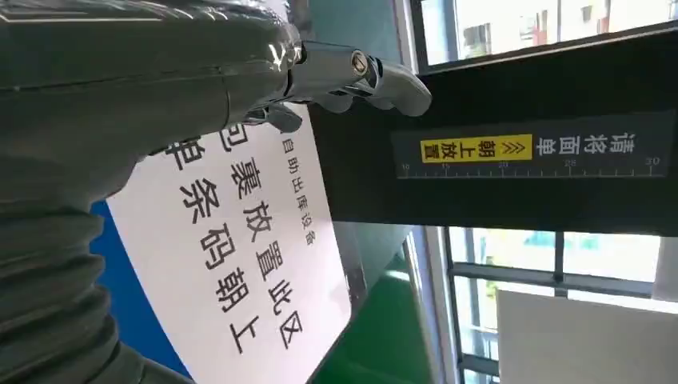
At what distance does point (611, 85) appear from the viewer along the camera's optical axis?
22.3 centimetres

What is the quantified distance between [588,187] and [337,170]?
8.12 inches

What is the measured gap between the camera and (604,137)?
0.234 m

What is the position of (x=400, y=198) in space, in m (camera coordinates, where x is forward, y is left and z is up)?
(0.323, -0.058, -0.004)

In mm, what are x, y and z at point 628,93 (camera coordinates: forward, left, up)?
(220, -186, 65)

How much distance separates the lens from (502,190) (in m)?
0.278

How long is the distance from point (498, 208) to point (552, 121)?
0.254 feet

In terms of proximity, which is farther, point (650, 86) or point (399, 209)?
point (399, 209)

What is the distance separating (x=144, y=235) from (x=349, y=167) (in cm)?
19.0

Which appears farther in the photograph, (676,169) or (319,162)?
(319,162)

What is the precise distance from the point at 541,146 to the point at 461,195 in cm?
7.1

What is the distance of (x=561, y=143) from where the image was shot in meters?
0.247

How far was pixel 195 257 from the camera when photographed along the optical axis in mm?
233

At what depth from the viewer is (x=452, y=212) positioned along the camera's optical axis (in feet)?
0.998

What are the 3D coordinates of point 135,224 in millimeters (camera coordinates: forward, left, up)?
(201, 118, -17)

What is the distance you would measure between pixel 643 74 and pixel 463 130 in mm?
112

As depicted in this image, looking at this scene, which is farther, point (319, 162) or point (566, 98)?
point (319, 162)

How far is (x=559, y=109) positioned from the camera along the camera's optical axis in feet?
0.790

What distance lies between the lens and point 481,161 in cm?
27.8

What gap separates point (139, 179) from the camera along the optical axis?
8.00 inches

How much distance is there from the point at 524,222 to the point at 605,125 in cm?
8.9
